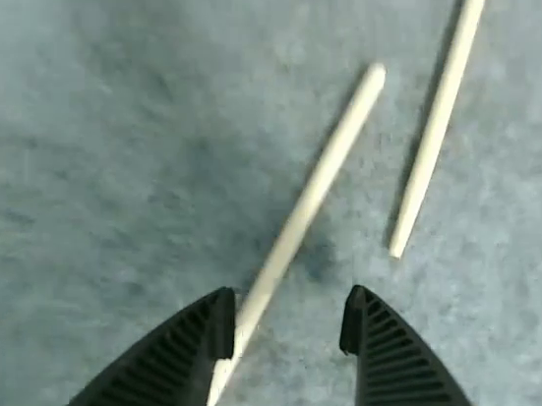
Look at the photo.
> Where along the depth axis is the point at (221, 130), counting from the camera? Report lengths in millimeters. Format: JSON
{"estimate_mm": 141}
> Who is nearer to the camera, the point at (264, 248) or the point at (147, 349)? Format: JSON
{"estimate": "point at (147, 349)"}
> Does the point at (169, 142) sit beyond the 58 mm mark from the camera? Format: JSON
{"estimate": true}
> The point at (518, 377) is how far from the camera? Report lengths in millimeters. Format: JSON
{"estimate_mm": 130}
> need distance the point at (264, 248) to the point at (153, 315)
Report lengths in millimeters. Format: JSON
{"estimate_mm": 40}
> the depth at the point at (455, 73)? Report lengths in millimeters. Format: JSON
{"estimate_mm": 139}
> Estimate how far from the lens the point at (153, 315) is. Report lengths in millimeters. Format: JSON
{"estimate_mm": 137}
